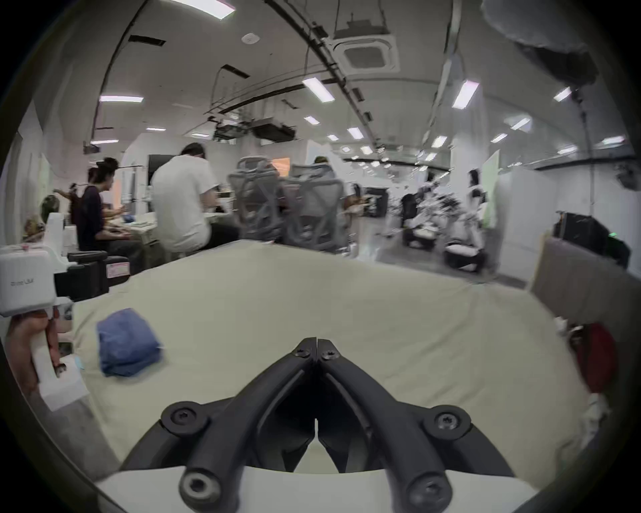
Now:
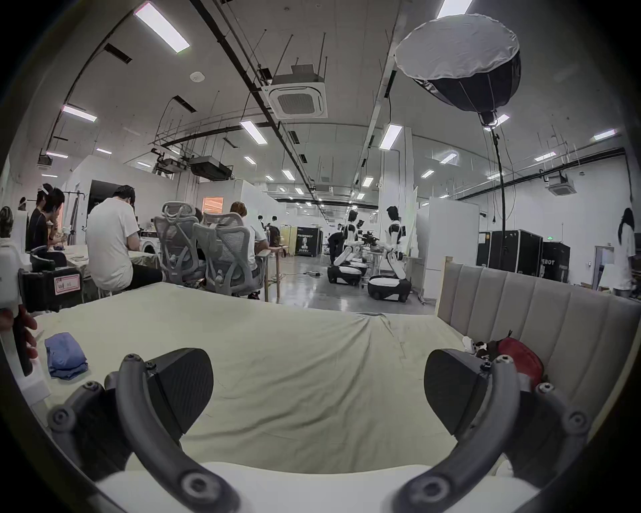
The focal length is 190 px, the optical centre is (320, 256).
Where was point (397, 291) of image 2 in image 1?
[474, 261]
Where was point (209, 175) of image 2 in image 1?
[272, 137]
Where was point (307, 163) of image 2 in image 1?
[373, 121]
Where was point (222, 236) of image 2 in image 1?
[313, 189]
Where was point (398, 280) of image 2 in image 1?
[476, 249]
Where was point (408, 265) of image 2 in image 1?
[483, 235]
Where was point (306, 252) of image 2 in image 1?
[374, 213]
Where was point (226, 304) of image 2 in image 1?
[326, 263]
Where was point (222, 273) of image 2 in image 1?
[311, 229]
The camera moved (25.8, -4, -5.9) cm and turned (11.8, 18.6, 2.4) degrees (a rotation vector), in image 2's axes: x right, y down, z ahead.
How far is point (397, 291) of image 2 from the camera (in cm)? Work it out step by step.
Match in image 1: (474, 261)
Lens distortion: too large to triangulate
Estimated depth: about 277.2 cm
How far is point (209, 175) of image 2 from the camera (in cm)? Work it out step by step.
Match in image 1: (272, 137)
Lens distortion: too large to triangulate
Estimated depth: about 604.9 cm
